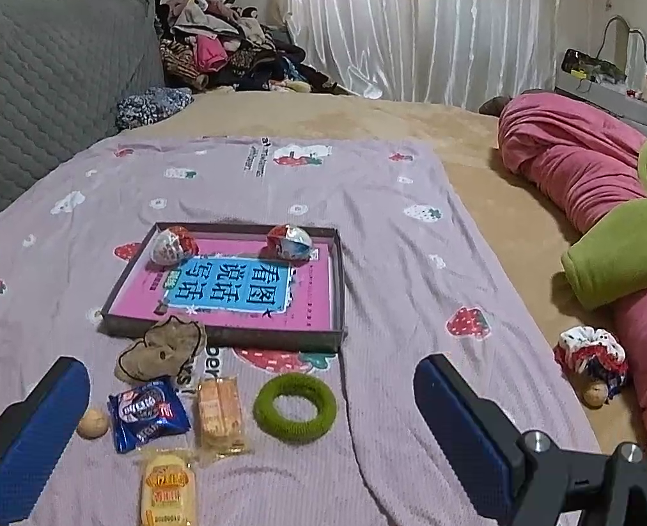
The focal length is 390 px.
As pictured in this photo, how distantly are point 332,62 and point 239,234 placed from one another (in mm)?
2166

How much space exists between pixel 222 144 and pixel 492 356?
0.838 metres

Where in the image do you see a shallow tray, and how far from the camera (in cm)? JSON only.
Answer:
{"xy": [338, 285], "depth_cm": 53.6}

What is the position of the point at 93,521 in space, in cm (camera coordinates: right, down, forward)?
(-18.2, 22.5, 23.7)

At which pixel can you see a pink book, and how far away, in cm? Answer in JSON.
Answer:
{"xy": [309, 304], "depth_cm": 51.8}

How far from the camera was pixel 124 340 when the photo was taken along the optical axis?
0.436 metres

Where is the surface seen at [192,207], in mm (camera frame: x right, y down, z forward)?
(-241, -103, 696)

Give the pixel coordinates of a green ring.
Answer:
(295, 407)

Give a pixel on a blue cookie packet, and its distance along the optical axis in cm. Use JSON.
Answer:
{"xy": [148, 413], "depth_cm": 32.8}

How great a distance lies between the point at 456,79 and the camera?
2531 millimetres

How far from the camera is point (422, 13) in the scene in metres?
2.248

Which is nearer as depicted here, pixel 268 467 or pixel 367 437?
pixel 268 467

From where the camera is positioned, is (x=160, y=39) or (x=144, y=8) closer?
(x=144, y=8)

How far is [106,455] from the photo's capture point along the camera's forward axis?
0.974 feet

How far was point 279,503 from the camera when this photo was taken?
287 mm

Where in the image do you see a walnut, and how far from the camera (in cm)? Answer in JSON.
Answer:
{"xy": [93, 423], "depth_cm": 31.0}

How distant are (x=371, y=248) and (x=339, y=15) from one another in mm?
2255

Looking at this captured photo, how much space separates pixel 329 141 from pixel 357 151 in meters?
0.091

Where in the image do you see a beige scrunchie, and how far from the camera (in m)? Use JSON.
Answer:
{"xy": [162, 349], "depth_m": 0.369}

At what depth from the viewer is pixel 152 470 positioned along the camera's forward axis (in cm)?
27.2

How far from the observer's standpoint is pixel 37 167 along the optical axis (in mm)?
835

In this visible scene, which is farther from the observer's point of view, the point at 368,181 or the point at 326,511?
the point at 368,181

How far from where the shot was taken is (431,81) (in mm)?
2524
